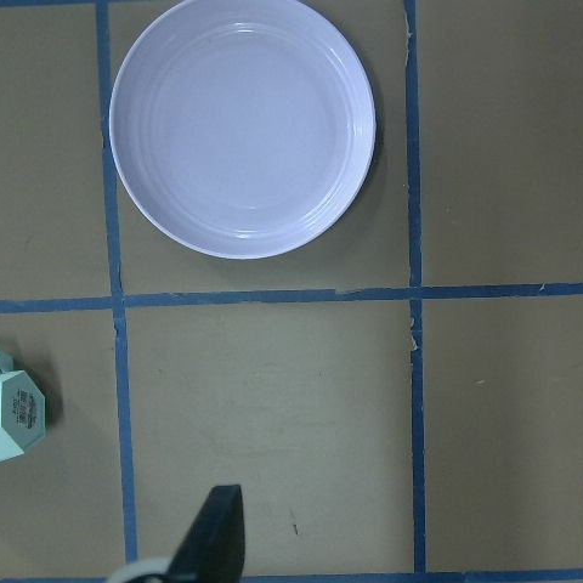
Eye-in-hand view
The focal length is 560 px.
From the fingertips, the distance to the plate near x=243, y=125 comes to 14.3 in.
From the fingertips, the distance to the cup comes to 14.8 in.
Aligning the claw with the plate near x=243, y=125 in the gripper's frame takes 4.5 in to the left and 6.2 in up.
